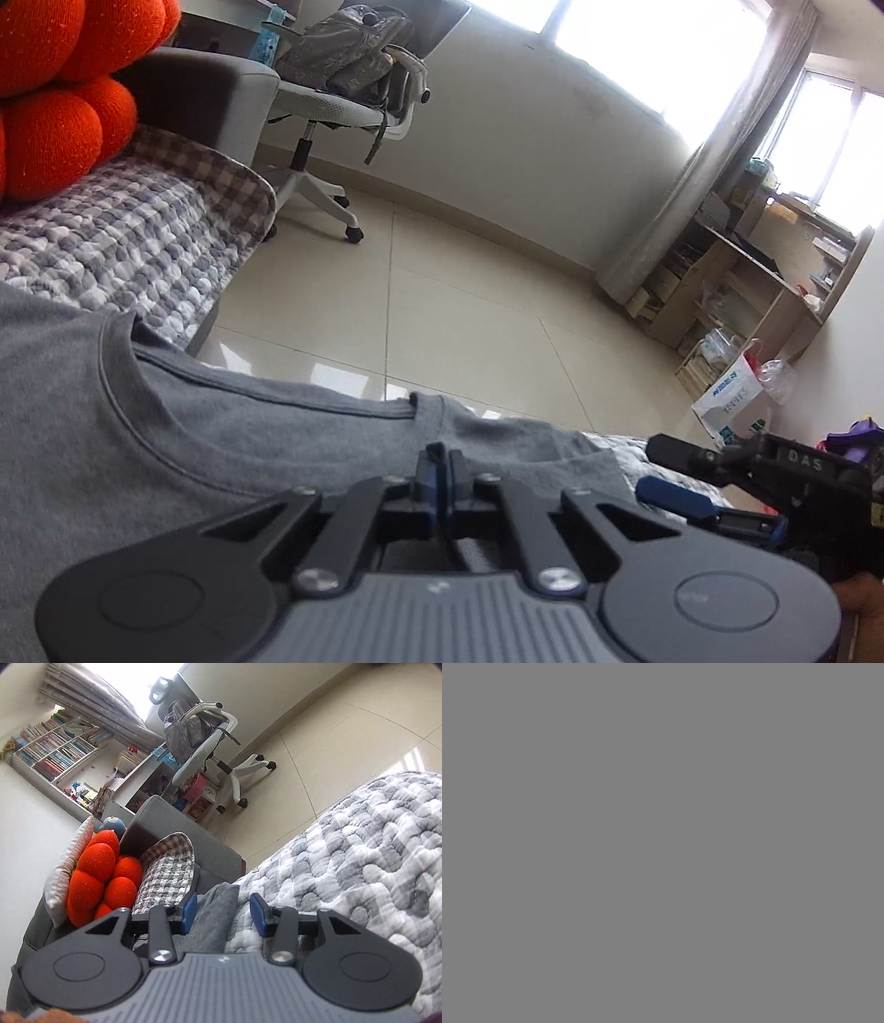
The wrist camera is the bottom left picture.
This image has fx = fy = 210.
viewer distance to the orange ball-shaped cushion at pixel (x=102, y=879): 57 centimeters
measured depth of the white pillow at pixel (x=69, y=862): 57 centimeters
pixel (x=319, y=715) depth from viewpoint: 117 centimeters
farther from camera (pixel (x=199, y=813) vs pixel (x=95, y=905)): Pixel (x=199, y=813)
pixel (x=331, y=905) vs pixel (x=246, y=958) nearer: Pixel (x=246, y=958)
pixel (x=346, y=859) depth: 12 centimeters
